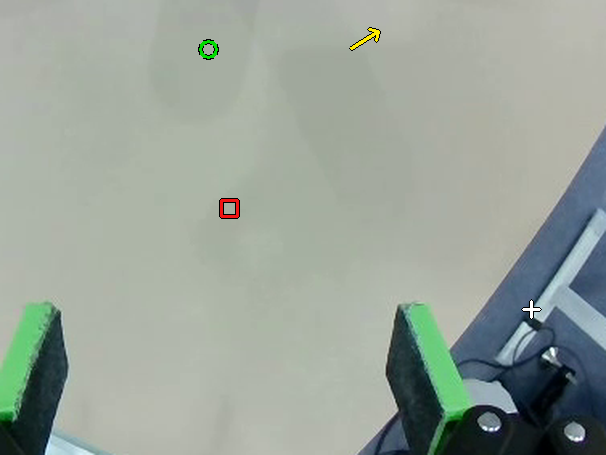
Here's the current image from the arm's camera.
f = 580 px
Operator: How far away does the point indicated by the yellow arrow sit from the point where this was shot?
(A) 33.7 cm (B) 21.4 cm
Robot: A
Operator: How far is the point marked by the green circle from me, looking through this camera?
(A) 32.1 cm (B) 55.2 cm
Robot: A
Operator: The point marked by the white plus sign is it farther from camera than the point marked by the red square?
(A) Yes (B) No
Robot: A
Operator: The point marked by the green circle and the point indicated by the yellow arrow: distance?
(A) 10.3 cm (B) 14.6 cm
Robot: A
